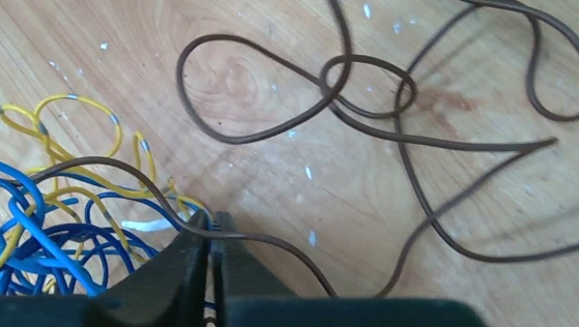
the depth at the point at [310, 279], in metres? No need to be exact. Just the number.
0.14
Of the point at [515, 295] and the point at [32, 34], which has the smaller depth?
point at [515, 295]
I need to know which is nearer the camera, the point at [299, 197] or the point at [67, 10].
point at [299, 197]
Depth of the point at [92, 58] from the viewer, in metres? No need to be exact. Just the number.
0.17
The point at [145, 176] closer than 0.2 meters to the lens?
yes
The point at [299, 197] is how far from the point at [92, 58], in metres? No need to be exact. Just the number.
0.10
